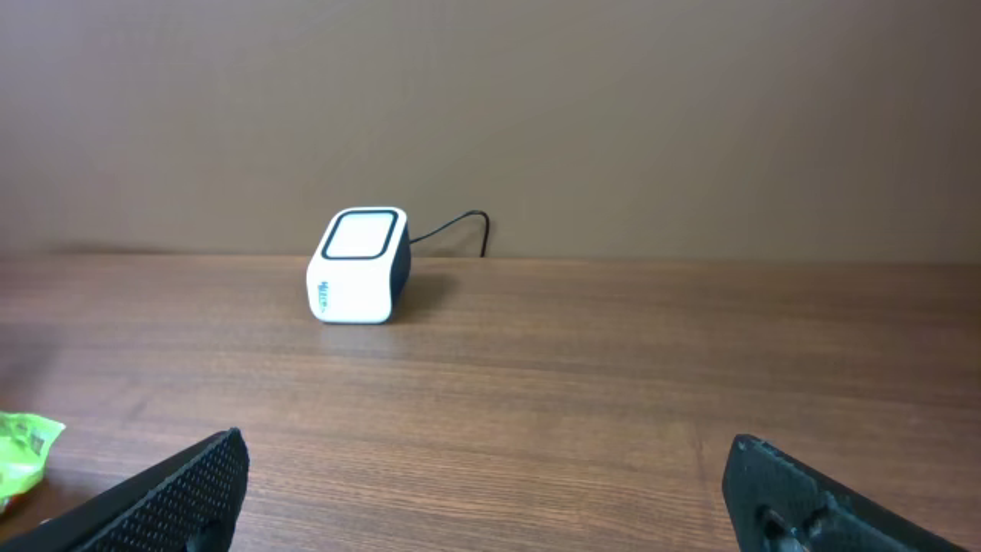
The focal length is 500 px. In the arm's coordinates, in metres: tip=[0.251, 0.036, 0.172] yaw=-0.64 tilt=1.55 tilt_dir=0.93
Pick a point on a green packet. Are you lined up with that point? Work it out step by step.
Green packet: pixel (28, 431)
Where the gripper would land if lowered vertically: below the image
Error right in the image ≈ -0.304 m
Error up in the image ≈ 0.171 m
Image right, in the arm's axes = (cos(yaw), sin(yaw)) = (cos(-0.64), sin(-0.64)) = (0.802, -0.597)
Image up, in the arm's axes = (-sin(yaw), cos(yaw)) = (0.597, 0.802)
Move = error right × image right + error up × image up = -0.304 × (0.802, -0.597) + 0.171 × (0.597, 0.802) = (-0.142, 0.319) m
Goal = tip + move = (0.251, 0.036) + (-0.142, 0.319) = (0.109, 0.355) m
Length of the move = √((-0.142)² + 0.319²) = 0.349 m
Lined up (within 0.02 m)? 0.349 ≥ 0.02, so no
